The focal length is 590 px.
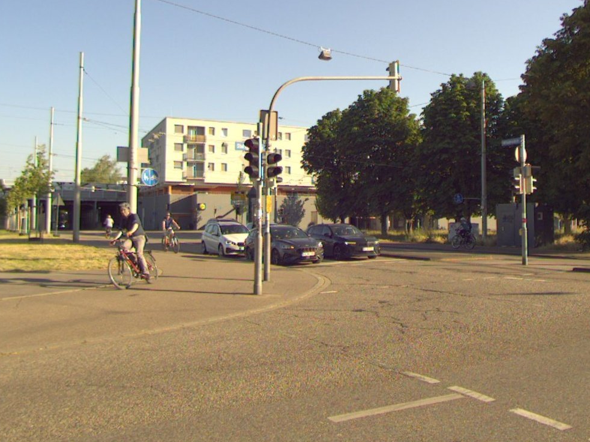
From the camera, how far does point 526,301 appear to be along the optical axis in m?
10.3

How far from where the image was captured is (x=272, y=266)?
18.4 m

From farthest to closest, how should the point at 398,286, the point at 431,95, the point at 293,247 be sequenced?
the point at 431,95 → the point at 293,247 → the point at 398,286

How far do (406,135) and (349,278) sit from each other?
40.7 m

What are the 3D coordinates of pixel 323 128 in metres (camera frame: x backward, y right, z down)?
(-60.17, 2.93, -9.11)

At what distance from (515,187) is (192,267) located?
35.7ft

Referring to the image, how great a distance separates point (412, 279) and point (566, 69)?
24899 mm

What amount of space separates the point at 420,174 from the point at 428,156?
1690 millimetres

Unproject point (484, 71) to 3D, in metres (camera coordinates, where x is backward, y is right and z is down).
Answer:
(-48.76, 16.13, -12.24)

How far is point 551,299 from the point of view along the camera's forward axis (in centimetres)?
1025

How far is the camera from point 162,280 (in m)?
14.0

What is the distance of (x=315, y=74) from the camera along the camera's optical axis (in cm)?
1595

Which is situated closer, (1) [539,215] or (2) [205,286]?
(2) [205,286]

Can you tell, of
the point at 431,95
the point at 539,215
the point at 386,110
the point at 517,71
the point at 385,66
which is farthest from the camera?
the point at 386,110

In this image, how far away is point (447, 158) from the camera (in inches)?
1924

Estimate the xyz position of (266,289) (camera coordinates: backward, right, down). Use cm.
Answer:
(-1284, -60, 140)

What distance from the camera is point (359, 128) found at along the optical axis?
52.7 meters

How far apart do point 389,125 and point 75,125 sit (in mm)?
28749

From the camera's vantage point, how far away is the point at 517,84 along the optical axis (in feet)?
106

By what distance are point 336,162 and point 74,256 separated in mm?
39123

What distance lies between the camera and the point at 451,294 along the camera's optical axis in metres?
11.4
